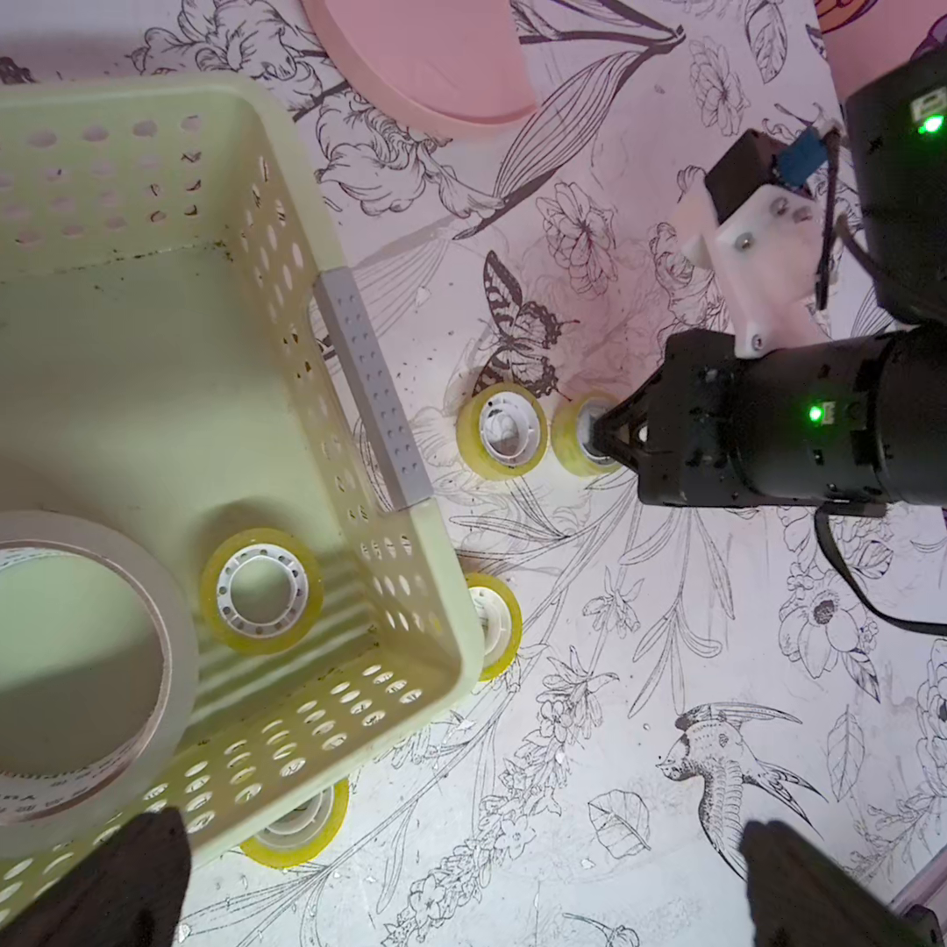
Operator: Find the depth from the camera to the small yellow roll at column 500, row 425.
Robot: 12.5 inches.
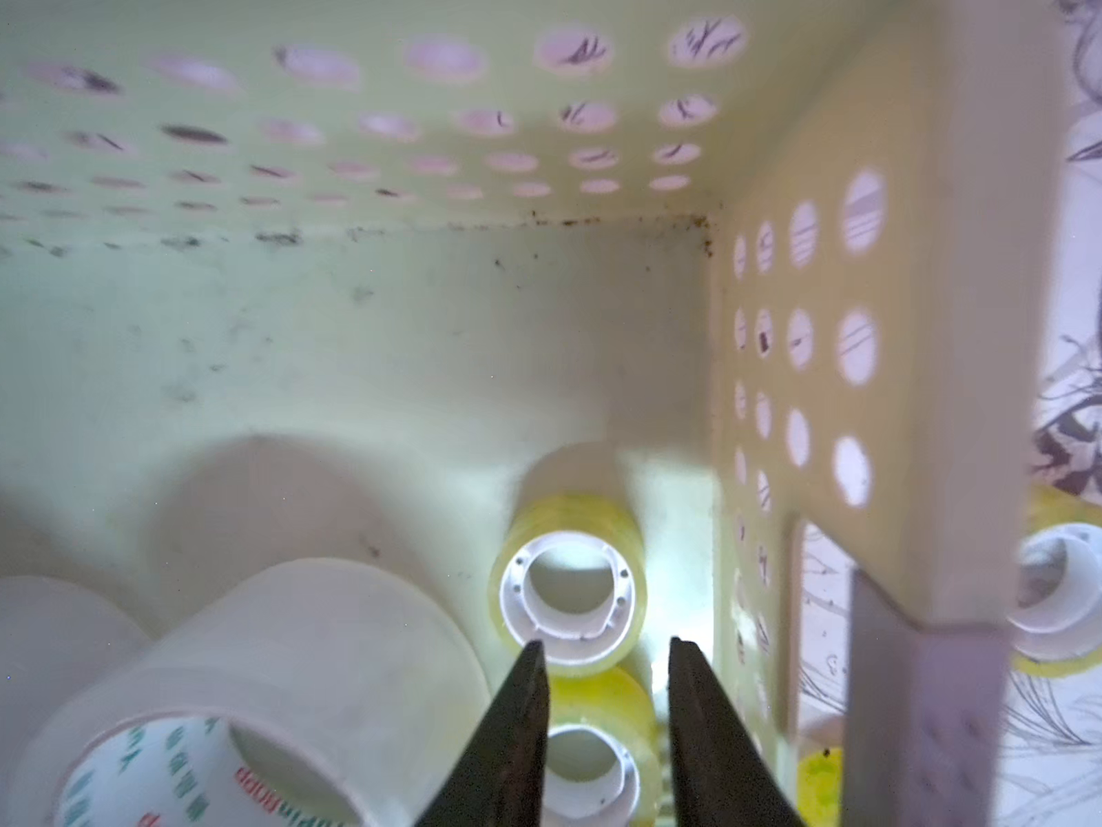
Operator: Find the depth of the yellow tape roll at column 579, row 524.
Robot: 4.8 inches.
